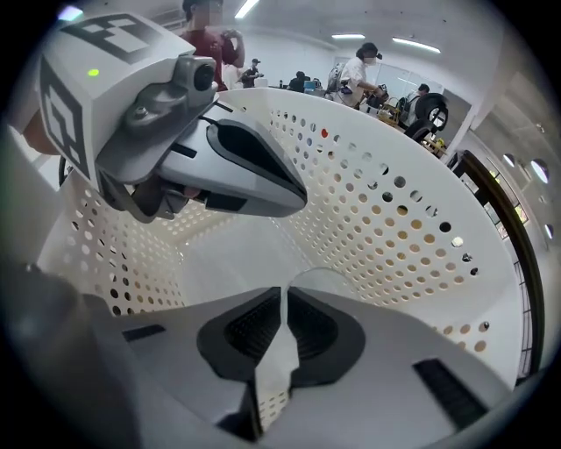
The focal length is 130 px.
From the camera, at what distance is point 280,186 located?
0.112 meters

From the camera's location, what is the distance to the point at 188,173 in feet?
0.247

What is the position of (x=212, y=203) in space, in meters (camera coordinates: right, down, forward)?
(-0.058, -0.016, 0.100)

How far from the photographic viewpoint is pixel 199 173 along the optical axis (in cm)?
8.0

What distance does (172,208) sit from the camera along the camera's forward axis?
0.116 metres

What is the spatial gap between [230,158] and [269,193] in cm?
4.2

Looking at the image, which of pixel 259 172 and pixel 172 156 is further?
pixel 259 172

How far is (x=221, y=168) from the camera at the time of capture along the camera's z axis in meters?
0.089

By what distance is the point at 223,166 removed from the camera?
0.090m

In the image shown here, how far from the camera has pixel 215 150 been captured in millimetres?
88

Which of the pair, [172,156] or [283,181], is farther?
[283,181]

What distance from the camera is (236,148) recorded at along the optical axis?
0.116 meters

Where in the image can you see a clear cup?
[320, 279]

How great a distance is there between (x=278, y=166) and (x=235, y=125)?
0.187 feet

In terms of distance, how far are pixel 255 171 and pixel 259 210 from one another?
0.108ft

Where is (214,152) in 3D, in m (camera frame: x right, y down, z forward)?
(-0.053, -0.054, 0.087)
